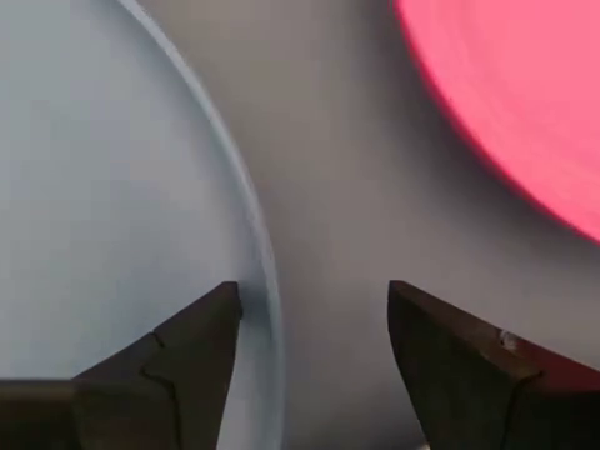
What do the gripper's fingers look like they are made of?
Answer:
They look like dark, hard plastic.
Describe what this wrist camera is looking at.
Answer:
The camera looks down at a plain grey-brown surface with a pale grey round dish on the left and a bright pink one at the upper right, both cut off by the frame. Two dark gripper fingers reach in from the bottom corners with a gap between them. Nothing is held between the fingers.
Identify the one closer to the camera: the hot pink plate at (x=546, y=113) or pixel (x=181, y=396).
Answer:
pixel (x=181, y=396)
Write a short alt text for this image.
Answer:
Two dark gripper fingers open above a plain surface with parts of a pale grey and a bright pink round dish in view.
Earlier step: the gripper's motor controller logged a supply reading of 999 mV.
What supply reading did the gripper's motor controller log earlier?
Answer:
It logged a supply reading of 999 mV.
